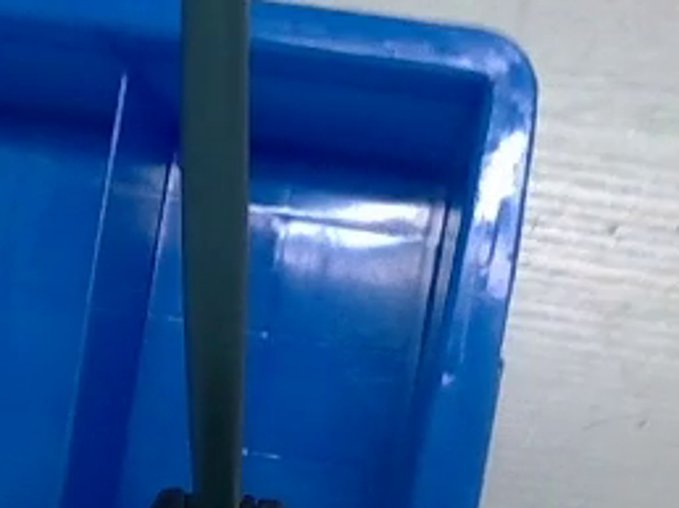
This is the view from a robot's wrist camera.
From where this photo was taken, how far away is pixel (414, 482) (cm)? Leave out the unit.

21.2

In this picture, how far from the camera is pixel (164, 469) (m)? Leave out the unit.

0.290

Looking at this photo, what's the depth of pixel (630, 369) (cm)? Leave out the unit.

29.3

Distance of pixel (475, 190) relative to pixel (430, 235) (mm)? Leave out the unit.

78

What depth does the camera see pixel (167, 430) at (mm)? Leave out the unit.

291

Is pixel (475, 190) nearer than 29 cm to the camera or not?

yep

